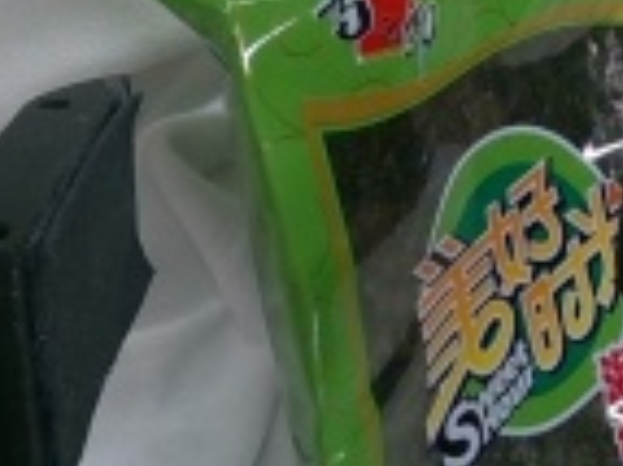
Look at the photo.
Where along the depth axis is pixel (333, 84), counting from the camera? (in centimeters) 12.9 cm
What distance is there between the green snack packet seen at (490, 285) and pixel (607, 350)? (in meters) 0.029 m
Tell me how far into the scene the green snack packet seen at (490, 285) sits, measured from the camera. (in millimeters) 154 mm
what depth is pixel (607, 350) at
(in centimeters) 16.8 cm
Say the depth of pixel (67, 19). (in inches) 5.8 in
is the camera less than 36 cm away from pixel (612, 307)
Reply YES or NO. YES
